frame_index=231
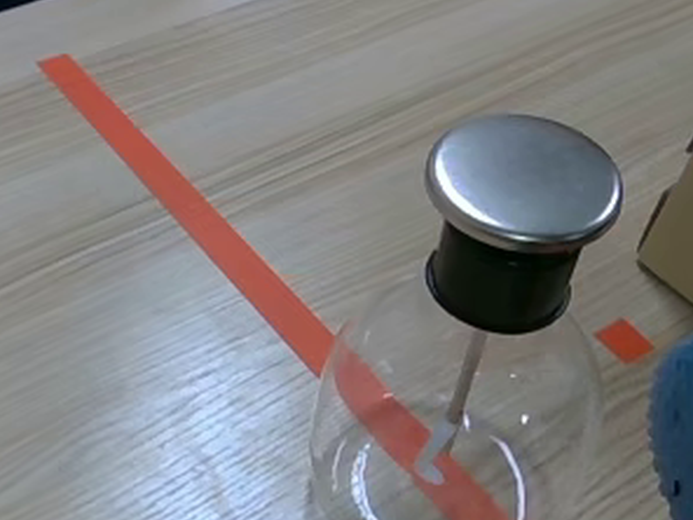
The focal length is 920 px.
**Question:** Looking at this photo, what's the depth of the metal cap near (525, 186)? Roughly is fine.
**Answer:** About 241 mm from the camera.

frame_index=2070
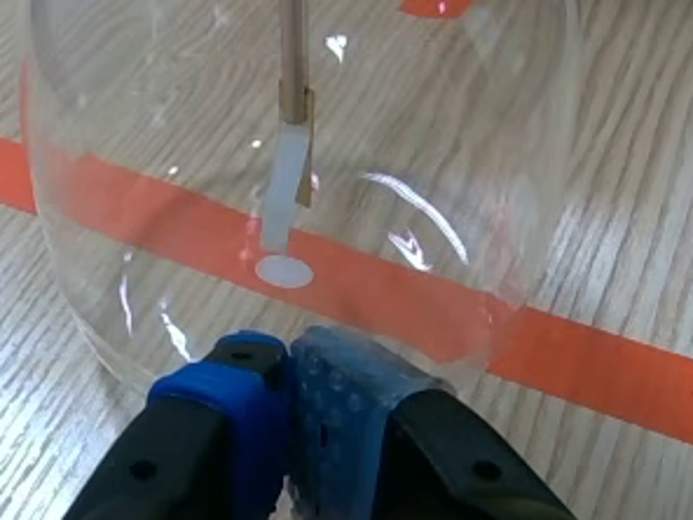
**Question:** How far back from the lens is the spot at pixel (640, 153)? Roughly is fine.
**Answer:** Roughly 234 mm.

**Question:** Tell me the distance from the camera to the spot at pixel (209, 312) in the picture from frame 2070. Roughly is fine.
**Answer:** It's roughly 189 mm from the lens.

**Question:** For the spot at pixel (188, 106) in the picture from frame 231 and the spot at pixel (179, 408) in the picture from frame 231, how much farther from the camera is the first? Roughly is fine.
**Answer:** 136 mm behind.

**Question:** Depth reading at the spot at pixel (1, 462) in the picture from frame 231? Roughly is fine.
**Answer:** 334 mm from the camera.

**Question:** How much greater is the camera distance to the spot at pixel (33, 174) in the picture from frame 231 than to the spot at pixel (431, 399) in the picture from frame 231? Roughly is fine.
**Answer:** Around 166 mm deeper.

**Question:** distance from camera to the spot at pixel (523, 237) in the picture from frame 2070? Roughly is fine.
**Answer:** The depth is 210 mm.

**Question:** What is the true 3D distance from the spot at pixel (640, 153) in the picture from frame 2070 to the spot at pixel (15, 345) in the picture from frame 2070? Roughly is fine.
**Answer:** Roughly 153 mm.

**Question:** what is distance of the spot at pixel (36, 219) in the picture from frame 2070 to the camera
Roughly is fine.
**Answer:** The depth is 210 mm.

